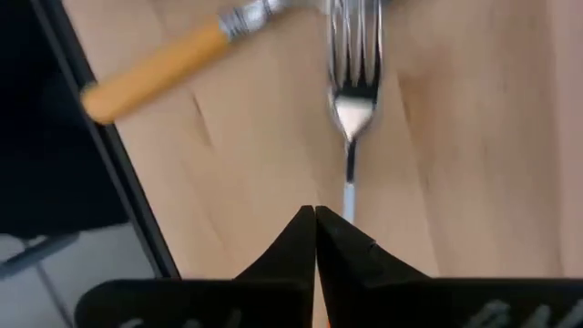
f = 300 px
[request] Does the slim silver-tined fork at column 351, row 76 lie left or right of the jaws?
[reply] Right
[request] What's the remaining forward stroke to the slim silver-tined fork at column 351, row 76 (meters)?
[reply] Approximately 0.032 m
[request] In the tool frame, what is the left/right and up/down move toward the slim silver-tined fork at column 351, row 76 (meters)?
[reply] Right 0.015 m; up 0.047 m
